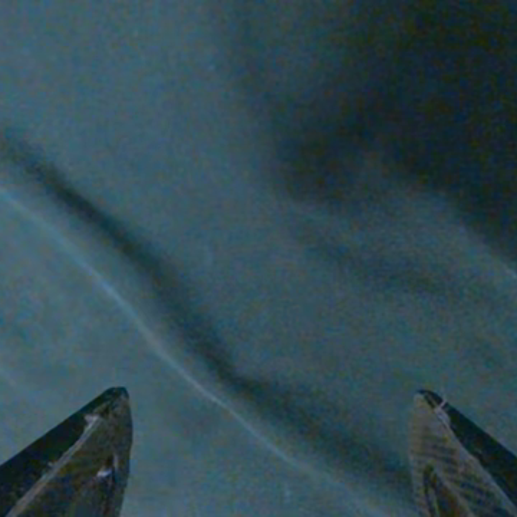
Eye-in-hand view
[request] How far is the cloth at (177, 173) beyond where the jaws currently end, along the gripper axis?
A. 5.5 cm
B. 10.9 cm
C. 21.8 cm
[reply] B.
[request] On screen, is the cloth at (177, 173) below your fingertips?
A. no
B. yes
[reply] A.
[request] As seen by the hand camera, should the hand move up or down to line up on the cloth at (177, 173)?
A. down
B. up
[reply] B.
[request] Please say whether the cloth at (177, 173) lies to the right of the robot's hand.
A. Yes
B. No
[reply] B.
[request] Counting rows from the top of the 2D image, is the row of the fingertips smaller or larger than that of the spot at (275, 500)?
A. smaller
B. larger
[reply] A.
